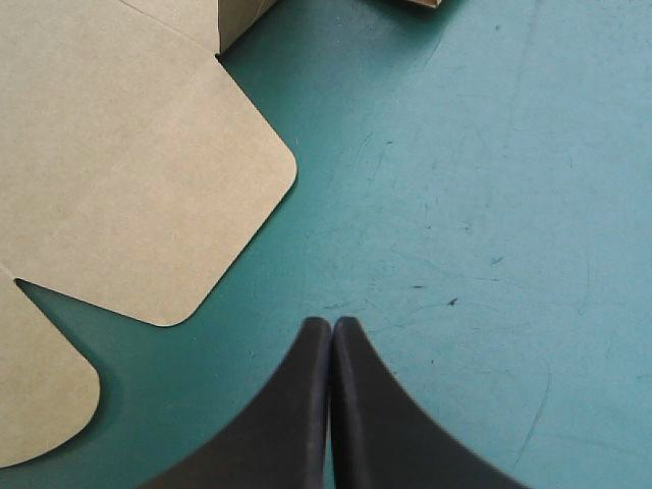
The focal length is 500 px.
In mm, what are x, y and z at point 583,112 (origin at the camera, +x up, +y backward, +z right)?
(63, -297, 151)

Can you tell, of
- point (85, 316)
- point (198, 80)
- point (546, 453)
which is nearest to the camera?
point (546, 453)

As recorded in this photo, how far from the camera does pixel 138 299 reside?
28.2 centimetres

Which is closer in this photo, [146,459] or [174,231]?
[146,459]

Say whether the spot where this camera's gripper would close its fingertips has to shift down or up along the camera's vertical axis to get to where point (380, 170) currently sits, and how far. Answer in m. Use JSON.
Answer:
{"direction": "up", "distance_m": 0.062}

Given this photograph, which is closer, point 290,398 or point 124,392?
point 290,398

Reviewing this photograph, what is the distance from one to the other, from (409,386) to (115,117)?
0.799 ft

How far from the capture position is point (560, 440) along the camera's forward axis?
23.6 cm

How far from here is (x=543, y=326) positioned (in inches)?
10.07

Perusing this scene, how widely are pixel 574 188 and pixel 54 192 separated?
305 millimetres

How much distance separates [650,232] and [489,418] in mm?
130

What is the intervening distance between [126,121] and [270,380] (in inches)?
11.03

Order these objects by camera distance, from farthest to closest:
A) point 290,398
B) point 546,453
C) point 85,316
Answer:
point 85,316
point 546,453
point 290,398

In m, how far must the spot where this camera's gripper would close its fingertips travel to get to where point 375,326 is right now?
0.145

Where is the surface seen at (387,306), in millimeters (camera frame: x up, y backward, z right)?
(-45, -267, 33)

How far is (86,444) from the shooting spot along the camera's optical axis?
0.257m

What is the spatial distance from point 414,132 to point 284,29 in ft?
0.390

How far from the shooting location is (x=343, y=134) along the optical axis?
308 millimetres

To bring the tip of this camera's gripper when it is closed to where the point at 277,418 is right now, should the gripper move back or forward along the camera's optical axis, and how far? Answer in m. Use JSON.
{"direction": "back", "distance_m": 0.046}

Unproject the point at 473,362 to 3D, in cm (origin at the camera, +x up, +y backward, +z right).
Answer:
(-7.1, -25.3, 7.4)

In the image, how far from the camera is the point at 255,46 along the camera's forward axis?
341mm

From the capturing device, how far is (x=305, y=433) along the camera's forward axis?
72mm

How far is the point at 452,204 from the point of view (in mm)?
284

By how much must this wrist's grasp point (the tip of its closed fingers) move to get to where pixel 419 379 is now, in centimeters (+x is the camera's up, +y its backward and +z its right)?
(-4.7, -13.0, 4.6)

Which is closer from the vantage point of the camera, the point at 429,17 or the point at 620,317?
the point at 620,317

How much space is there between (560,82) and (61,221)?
0.311m

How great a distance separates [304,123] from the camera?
314mm
